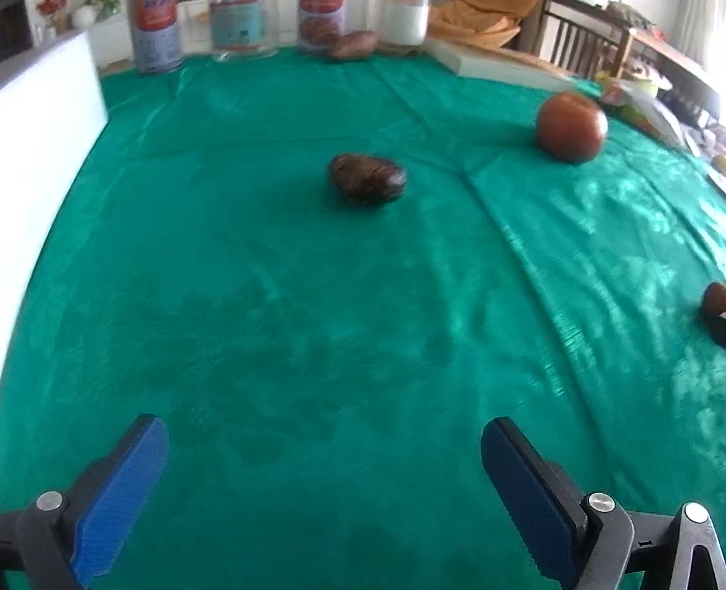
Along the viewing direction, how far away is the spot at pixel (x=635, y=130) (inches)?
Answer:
The depth is 17.5 inches.
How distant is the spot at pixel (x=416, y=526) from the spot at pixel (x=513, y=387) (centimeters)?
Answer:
Close to 7.1 centimeters.
